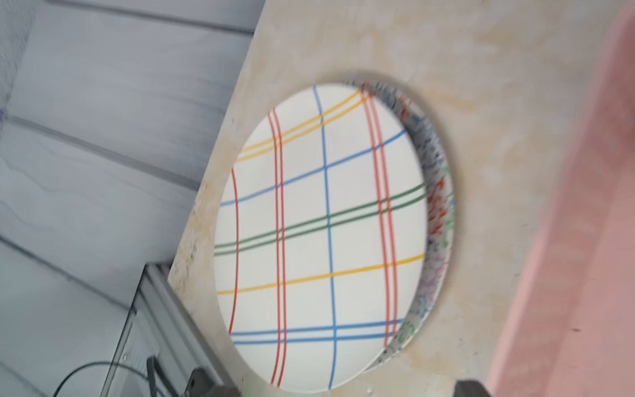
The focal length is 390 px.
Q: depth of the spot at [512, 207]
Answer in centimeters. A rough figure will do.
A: About 26 cm.
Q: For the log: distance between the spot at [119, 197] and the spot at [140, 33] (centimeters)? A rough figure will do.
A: Straight line: 21 cm.
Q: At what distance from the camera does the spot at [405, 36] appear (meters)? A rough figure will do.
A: About 0.34 m from the camera.
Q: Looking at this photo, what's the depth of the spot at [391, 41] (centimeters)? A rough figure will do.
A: 35 cm, roughly.
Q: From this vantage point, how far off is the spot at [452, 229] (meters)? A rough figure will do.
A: 0.28 m from the camera.
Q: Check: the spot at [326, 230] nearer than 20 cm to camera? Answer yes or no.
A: No
